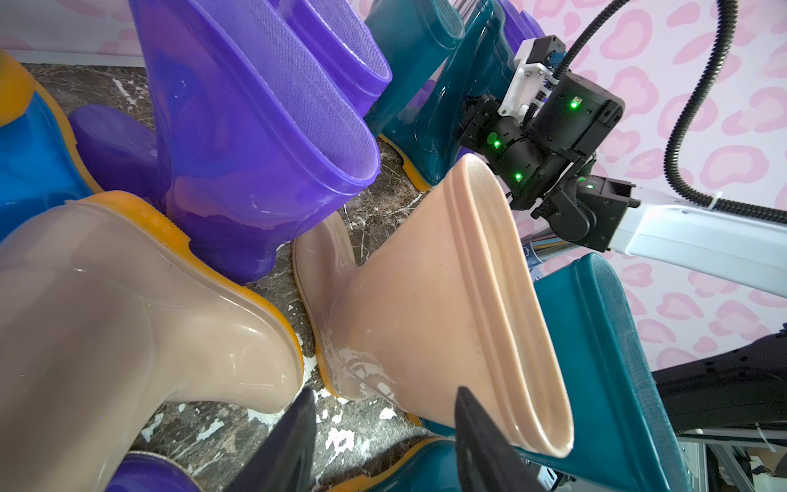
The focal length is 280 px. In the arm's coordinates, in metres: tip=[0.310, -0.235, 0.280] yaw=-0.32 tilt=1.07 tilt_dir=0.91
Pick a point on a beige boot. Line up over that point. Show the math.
Beige boot: at (427, 322)
Spot straight below the gripper: (262, 406)
Gap right in the image: about 0.065 m
Gap up in the image: about 0.045 m
Image right, in the arm's axes = (cos(yaw), sin(yaw)) = (cos(-0.32), sin(-0.32)) = (0.949, -0.315)
Image up, in the arm's axes = (-sin(yaw), cos(yaw)) = (0.315, 0.949)
Move = gap right * image right + gap up * image up = 0.065 * (0.949, -0.315) + 0.045 * (0.315, 0.949) = (0.076, 0.022) m
Goal = tip + move = (0.310, -0.235) + (0.076, 0.022) = (0.386, -0.213) m
Distance to move = sqrt(0.076^2 + 0.022^2) = 0.079 m
Lined up before the move (within 0.02 m)? 0.079 >= 0.02, so no
